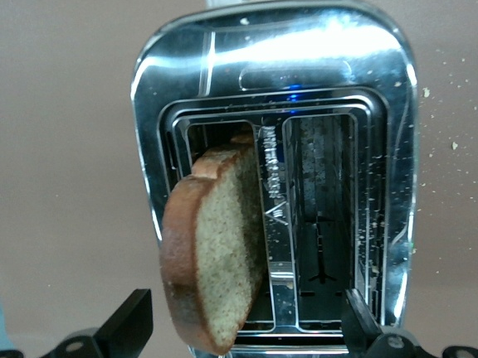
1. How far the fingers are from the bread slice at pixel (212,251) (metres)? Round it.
About 0.03 metres.
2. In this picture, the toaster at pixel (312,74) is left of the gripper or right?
Right.
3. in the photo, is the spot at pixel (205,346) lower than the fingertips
Yes.
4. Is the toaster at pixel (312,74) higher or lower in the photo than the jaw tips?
Higher.
